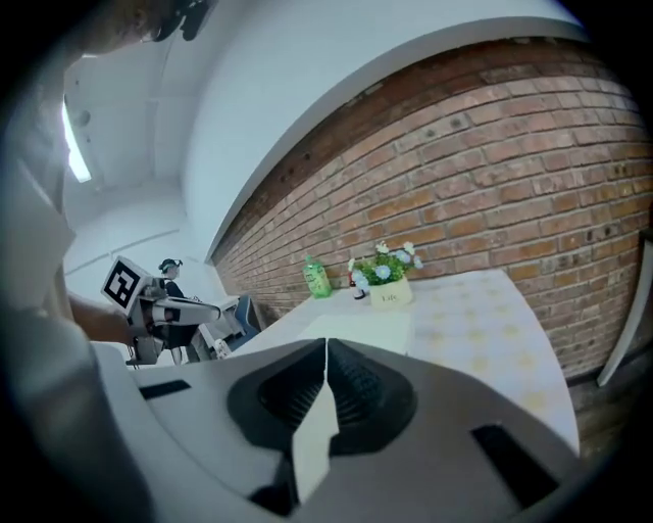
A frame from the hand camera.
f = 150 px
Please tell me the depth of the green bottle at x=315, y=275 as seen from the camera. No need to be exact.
It's about 682mm away.
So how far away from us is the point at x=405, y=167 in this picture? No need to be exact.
Roughly 411mm from the viewpoint.
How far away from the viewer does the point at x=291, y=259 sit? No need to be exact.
I'd estimate 889mm.
